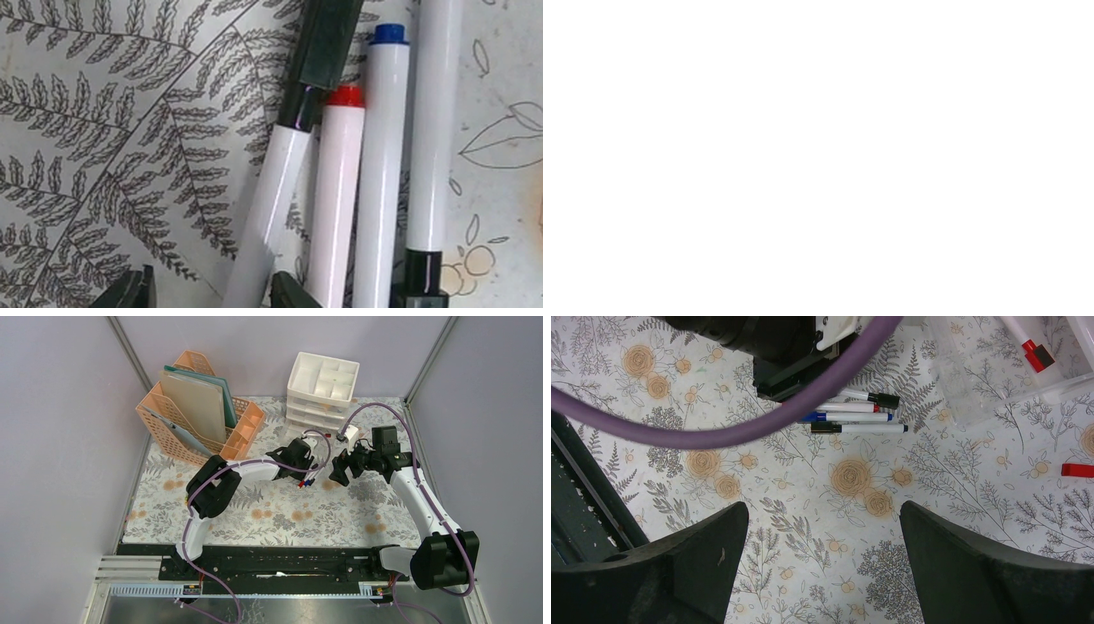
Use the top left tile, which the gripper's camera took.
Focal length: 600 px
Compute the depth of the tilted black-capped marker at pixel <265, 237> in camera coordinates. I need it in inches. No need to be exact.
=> 6
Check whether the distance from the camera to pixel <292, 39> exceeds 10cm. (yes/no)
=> Yes.
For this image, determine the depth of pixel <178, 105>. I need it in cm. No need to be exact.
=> 15
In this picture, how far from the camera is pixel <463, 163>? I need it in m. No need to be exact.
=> 0.16
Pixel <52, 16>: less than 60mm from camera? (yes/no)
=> No.
